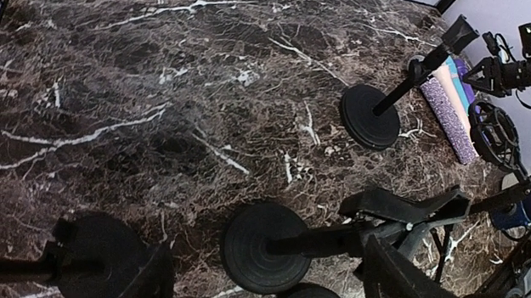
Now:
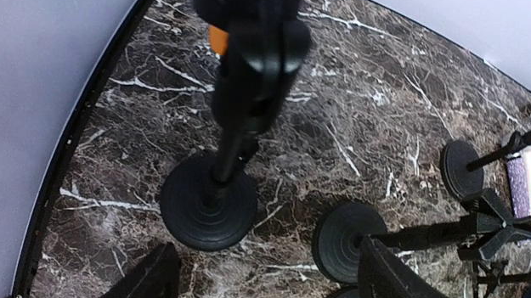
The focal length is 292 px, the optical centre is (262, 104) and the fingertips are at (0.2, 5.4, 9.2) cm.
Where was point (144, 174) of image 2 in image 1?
[34, 260]
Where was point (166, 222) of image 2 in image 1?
out of view
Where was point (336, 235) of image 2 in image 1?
[244, 248]
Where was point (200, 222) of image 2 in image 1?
[99, 290]
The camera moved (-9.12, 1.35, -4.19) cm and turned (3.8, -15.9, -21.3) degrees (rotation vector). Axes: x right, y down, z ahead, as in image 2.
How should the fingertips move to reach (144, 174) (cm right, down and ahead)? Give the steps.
Match in image 1: (34, 260)
Lens distortion: too large to triangulate
Depth: about 31.7 cm
Right of the camera: about -13.7 cm
Down from the camera: about 8.3 cm
From the fingertips = (right, down, depth) - fingertips = (-13.7, 8.3, 31.7) - (0.2, 5.4, 9.2) = (-13.9, 2.9, 22.5) cm
Would the fingertips close on that exact spot? no
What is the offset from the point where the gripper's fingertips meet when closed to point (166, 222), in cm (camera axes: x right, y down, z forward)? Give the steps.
Match in image 1: out of view, so can't triangulate
Depth: about 29.0 cm
Right of the camera: about -10.5 cm
Down from the camera: about 13.0 cm
From the fingertips = (right, down, depth) - fingertips = (-10.5, 13.0, 29.0) - (0.2, 5.4, 9.2) = (-10.7, 7.6, 19.8) cm
Would the fingertips close on that exact spot? no
